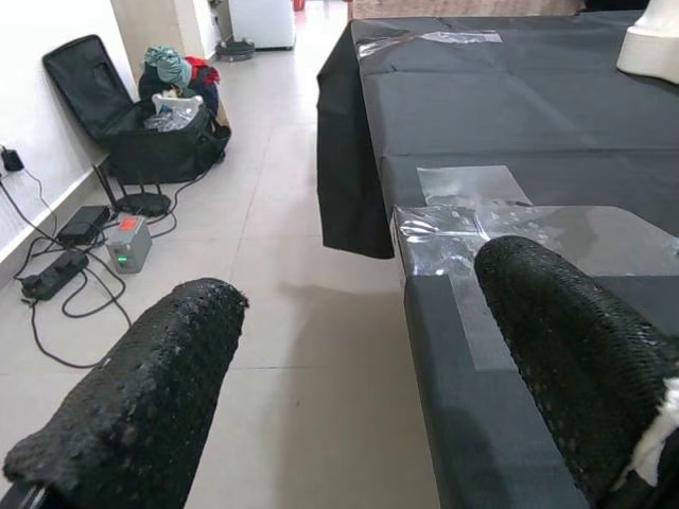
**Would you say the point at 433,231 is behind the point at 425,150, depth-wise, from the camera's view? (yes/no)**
no

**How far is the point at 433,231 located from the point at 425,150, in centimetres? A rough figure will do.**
11 cm

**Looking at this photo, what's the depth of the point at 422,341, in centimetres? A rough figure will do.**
17 cm

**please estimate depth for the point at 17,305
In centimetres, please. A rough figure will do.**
126 cm

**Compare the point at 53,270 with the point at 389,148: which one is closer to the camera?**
the point at 389,148

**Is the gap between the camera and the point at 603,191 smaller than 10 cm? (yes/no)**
no

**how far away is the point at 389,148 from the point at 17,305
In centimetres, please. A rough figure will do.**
137 cm

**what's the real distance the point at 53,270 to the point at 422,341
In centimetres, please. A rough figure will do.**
147 cm

